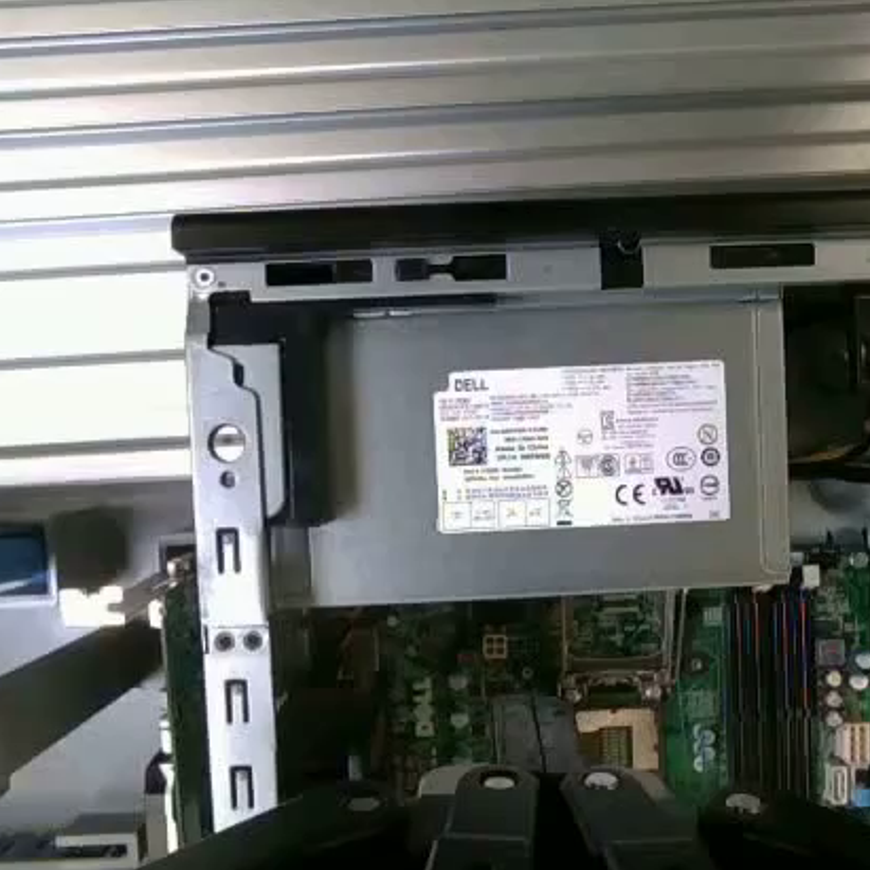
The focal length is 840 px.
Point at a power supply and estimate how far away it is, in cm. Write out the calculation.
Pixel: (536, 454)
Endpoints: (330, 458), (783, 436)
Span in the image = sqrt((783 - 330)^2 + (458 - 436)^2) = 454 px
Physical span ≈ 12.1 cm
Depth = focal length * physical span / span in the image = 840 * 12.1 / 454 = 22.4 cm
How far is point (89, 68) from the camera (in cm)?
37.0
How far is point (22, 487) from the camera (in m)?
0.377
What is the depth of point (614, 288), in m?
0.212
